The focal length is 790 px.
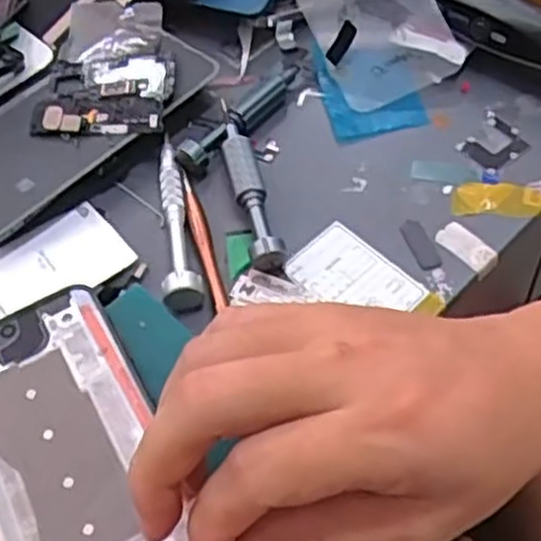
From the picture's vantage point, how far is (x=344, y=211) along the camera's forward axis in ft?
1.277

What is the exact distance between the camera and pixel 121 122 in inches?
16.06

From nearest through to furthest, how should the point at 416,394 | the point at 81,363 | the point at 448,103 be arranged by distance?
the point at 416,394 → the point at 81,363 → the point at 448,103

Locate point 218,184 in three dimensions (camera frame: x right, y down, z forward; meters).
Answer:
(-0.027, -0.045, 0.407)

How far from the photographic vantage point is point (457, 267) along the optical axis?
14.38 inches

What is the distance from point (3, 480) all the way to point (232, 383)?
117 millimetres

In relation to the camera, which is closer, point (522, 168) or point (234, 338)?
point (234, 338)

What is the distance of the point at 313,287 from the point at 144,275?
8.0 centimetres

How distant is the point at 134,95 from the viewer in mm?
412

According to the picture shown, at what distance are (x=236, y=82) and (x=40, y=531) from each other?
0.861ft

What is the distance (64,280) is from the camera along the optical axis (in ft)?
1.212

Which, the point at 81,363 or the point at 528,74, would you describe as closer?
the point at 81,363

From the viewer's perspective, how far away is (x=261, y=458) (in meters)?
0.236

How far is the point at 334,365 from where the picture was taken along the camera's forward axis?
24.8cm

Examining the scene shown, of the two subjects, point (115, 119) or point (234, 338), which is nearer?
point (234, 338)

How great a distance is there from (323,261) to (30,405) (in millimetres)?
144

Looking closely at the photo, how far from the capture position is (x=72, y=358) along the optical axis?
32.8cm

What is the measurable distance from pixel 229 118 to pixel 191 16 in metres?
0.094

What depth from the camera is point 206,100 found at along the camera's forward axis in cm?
43.6

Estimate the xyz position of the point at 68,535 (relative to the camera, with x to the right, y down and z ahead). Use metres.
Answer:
(-0.072, 0.095, 0.289)

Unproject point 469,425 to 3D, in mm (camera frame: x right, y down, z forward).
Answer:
(61, 47, 242)

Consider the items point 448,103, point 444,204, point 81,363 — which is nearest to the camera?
point 81,363

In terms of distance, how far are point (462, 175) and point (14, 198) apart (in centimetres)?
22.4
